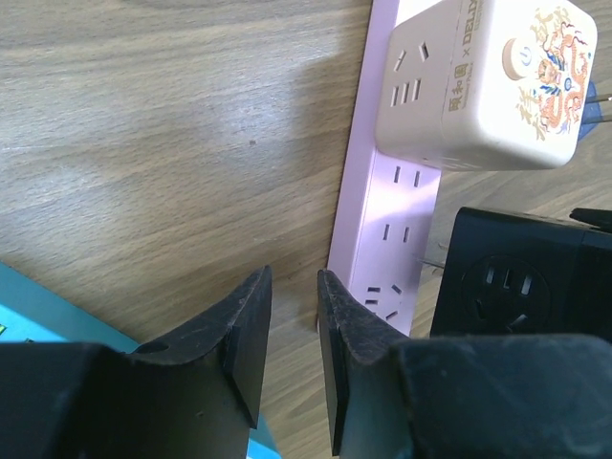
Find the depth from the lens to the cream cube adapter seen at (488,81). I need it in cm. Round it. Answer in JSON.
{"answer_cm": 11}

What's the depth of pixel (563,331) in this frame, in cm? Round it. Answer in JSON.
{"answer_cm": 12}

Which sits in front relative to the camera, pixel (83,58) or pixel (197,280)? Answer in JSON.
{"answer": "pixel (83,58)"}

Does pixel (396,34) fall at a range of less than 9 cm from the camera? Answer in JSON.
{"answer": false}

